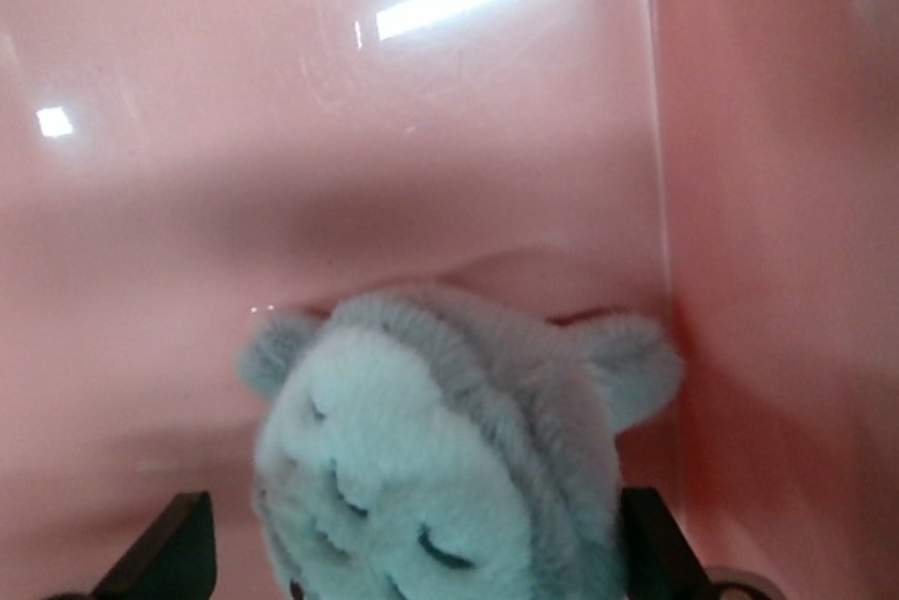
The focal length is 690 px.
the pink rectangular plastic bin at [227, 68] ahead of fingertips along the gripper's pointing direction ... 21 mm.
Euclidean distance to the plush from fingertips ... 43 mm.
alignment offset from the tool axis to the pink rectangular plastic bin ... 48 mm to the left; 104 mm up.
